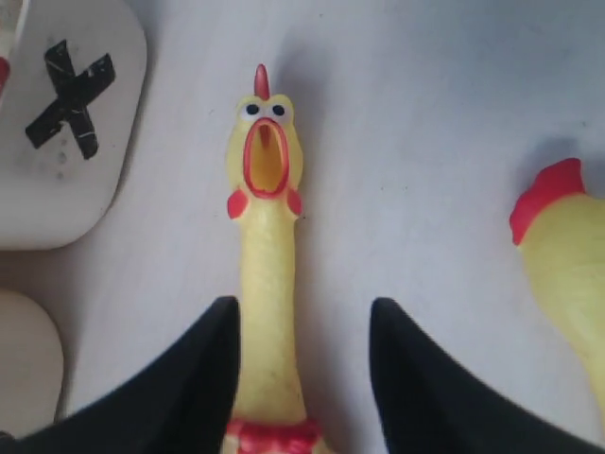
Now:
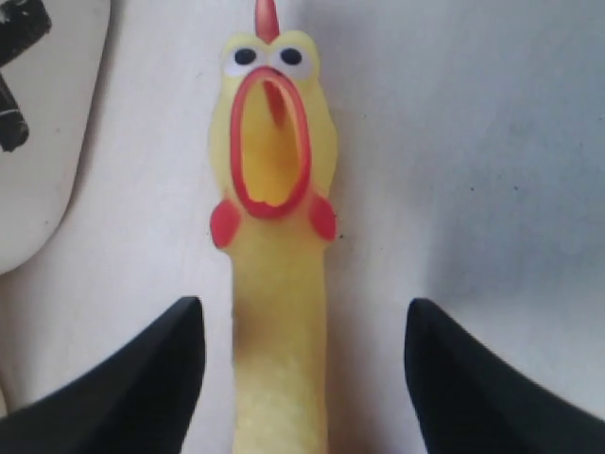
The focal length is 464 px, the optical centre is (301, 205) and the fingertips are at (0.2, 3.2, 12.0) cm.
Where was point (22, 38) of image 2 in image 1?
[99, 86]
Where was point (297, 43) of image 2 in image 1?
[281, 102]
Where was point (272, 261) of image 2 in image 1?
[266, 224]
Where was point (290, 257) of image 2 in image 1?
[276, 223]
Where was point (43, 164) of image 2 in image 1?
[104, 168]
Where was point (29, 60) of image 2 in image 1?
[101, 100]
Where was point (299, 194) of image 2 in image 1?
[281, 187]
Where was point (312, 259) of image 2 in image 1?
[288, 225]
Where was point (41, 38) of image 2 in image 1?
[109, 85]
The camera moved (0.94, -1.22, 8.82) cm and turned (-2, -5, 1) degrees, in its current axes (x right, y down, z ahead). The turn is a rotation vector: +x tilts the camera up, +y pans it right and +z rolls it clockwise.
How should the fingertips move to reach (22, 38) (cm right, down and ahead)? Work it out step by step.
Match in image 1: (99, 86)
Lens distortion: small
Without the rotation = (99, 86) rotated by (2, 5, -1) degrees = (142, 76)
Shift in x = 142 - 22 = 120 px
Pixels from centre = 142 - 301 = -159 px
Depth = (focal length * move right - pixels from centre * move ahead) / shift = (464 * 0.94 - (-159) * 8.82) / 120 = (436.16 - (-1402.38)) / 120 = 1838.54 / 120 = 15.3 cm
Right of the camera = (x - centre x) * depth / focal length = (22 - 301) * 15.3 / 464 = -9.2 cm
Down from the camera = (y - centre y) * depth / focal length = (38 - 205) * 15.3 / 464 = -5.5 cm
Offset = (right, down, depth) - fingertips = (-9.2, -5.5, 15.3) - (0.2, 3.2, 12.0) = (-9.4, -8.7, 3.3) cm
Between the fingers? no
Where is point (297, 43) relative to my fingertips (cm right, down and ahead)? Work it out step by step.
Match in image 1: (281, 102)
Lens distortion: small
Without the rotation = (281, 102) rotated by (2, 5, -1) degrees = (320, 85)
Shift in y = 85 - 43 = 42 px
Pixels from centre = 85 - 205 = -120 px
Depth = (focal length * move down - pixels from centre * move ahead) / shift = (464 * (-1.22) - (-120) * 8.82) / 42 = (-566.08 - (-1058.4)) / 42 = 492.32 / 42 = 11.7 cm
Right of the camera = (x - centre x) * depth / focal length = (297 - 301) * 11.7 / 464 = -0.1 cm
Down from the camera = (y - centre y) * depth / focal length = (43 - 205) * 11.7 / 464 = -4.1 cm
Offset = (right, down, depth) - fingertips = (-0.1, -4.1, 11.7) - (0.2, 3.2, 12.0) = (-0.3, -7.3, -0.3) cm
Between the fingers? no
